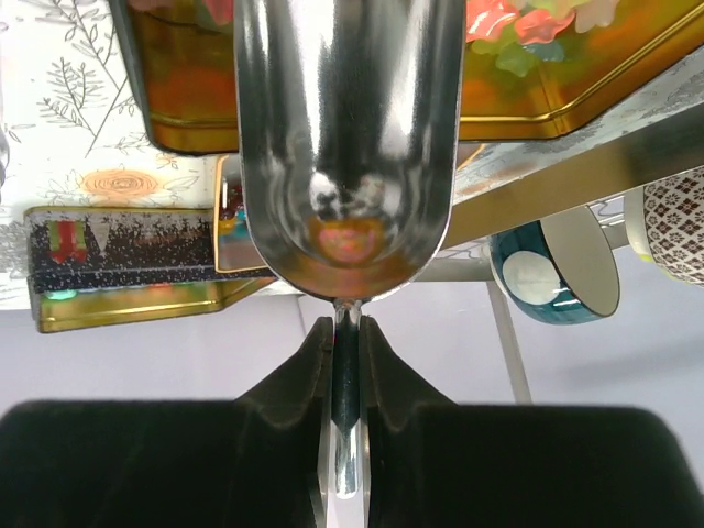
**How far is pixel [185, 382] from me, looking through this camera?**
about 0.683 metres

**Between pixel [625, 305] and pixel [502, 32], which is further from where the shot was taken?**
pixel [625, 305]

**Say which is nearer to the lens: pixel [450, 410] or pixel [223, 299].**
pixel [450, 410]

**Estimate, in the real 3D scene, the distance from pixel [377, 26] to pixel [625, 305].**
about 0.539 metres

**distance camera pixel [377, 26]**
about 0.104 metres

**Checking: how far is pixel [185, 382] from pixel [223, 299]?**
about 0.281 metres

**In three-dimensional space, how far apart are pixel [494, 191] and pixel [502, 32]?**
about 0.138 metres

